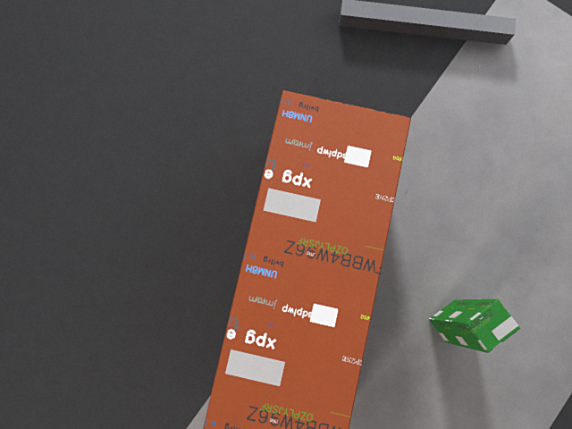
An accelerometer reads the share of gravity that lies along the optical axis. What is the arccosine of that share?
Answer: 9 deg.
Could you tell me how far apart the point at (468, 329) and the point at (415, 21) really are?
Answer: 11.6 inches.
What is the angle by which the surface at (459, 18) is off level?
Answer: 0 deg.
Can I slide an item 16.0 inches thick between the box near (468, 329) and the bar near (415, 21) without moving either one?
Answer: No.
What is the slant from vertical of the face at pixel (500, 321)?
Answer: 90 deg.
